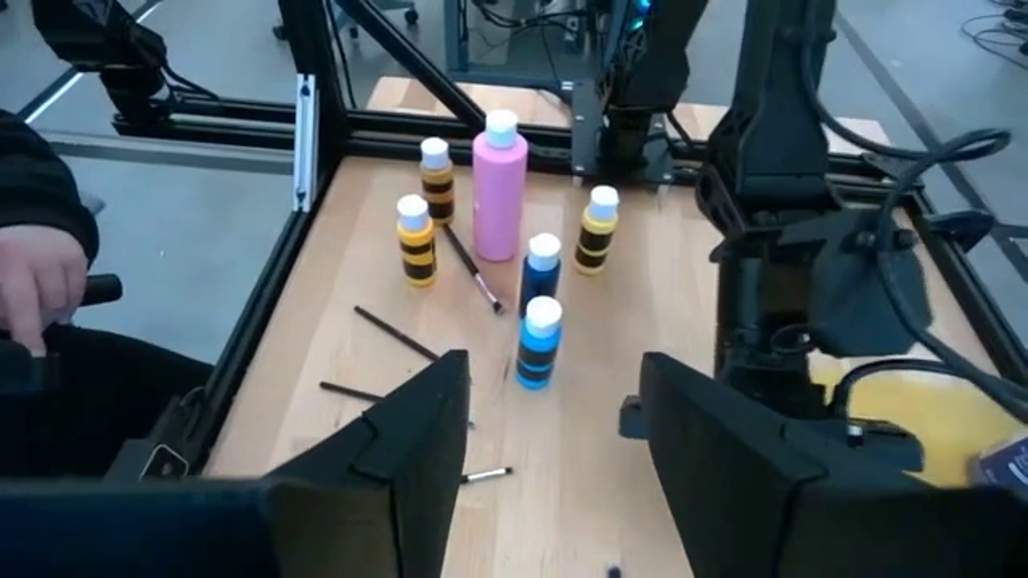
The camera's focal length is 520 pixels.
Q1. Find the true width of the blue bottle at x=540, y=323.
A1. I'd put it at 0.032 m.

